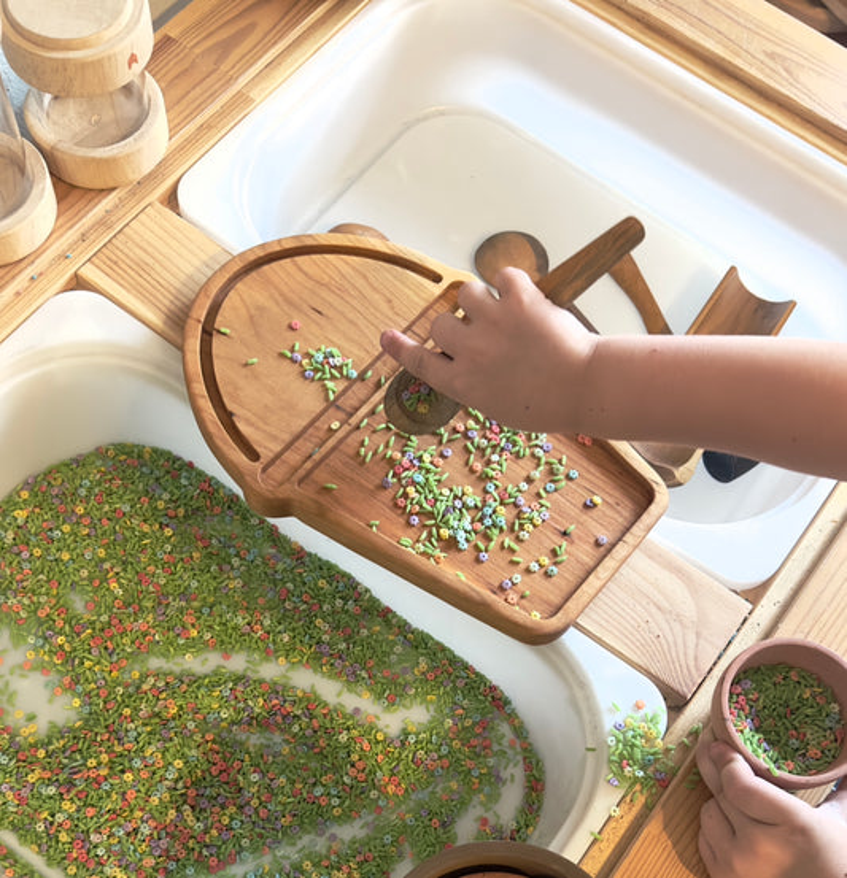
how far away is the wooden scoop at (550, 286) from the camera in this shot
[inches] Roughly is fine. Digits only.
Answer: 39
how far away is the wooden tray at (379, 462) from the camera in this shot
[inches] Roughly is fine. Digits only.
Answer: 44
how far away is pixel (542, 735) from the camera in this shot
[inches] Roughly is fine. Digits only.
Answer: 46
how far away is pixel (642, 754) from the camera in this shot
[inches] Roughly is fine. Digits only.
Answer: 43
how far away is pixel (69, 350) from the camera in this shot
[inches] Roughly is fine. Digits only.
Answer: 46
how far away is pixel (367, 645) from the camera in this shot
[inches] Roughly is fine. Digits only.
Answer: 48
